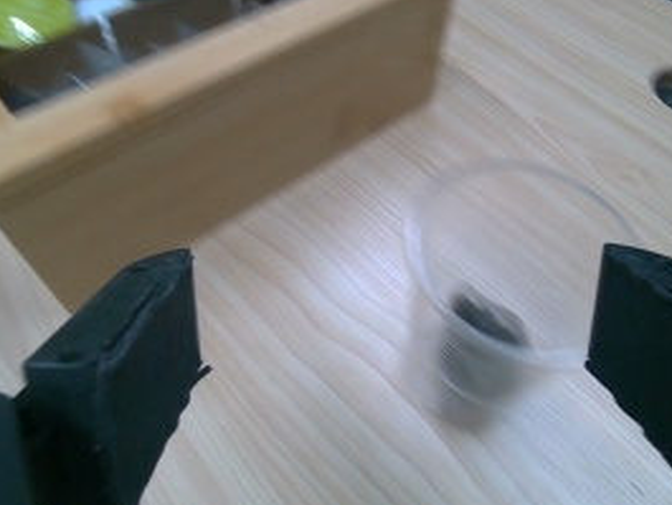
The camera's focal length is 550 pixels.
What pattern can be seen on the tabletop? The tabletop has a pale wood grain pattern with wavy lines.
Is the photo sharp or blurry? The photo is rather blurry, and the cup looks soft and smeared.
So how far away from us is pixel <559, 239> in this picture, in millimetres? about 184 millimetres
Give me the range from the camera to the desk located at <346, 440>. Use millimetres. about 221 millimetres
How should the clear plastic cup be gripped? Grip it gently by its sides and keep it upright, since thin plastic can bend and there is something dark inside.
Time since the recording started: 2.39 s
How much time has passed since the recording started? 2.39 s have passed since the recording started.
